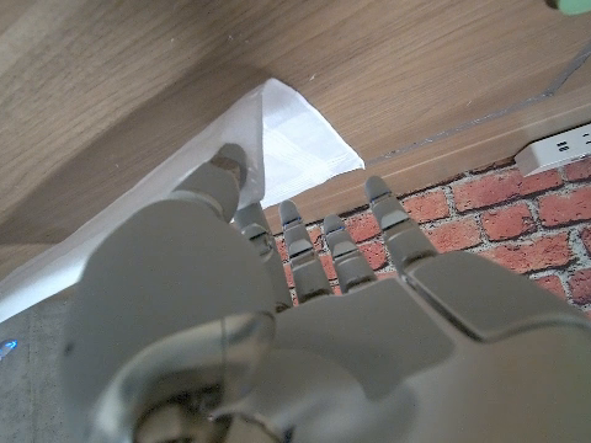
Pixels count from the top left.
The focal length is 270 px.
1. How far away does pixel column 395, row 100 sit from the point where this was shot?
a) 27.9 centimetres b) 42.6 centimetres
a)
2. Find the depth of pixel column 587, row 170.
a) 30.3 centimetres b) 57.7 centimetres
b)
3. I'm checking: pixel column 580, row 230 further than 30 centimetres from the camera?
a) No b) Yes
b)
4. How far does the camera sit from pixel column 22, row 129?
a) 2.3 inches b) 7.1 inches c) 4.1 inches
b)
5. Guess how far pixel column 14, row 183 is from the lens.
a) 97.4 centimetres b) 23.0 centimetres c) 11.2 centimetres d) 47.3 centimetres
b)
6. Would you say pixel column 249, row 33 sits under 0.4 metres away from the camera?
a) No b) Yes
b)
